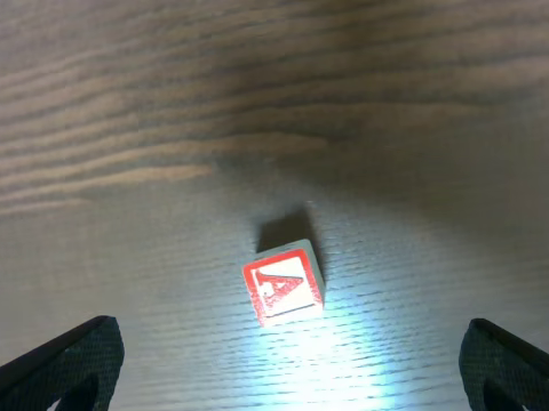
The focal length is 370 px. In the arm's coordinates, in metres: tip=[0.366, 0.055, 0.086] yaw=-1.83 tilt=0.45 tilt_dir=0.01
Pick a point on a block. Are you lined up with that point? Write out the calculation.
Block: pixel (283, 279)
Where the gripper would land: (304, 280)
Offset right in the picture ≈ -0.009 m
Offset up in the picture ≈ 0.001 m
Picture right, in the arm's axes = (cos(yaw), sin(yaw)) = (cos(-1.83), sin(-1.83)) = (-0.256, -0.967)
Picture up, in the arm's axes = (-sin(yaw), cos(yaw)) = (0.967, -0.256)
Move = offset right · picture right + offset up · picture up = -0.009 · (-0.256, -0.967) + 0.001 · (0.967, -0.256) = (0.003, 0.008) m
Goal = tip + move = (0.366, 0.055) + (0.003, 0.008) = (0.369, 0.063) m
Length of the move = √(0.003² + 0.008²) = 0.009 m
Lined up (within 0.02 m)? 0.009 < 0.02, so yes
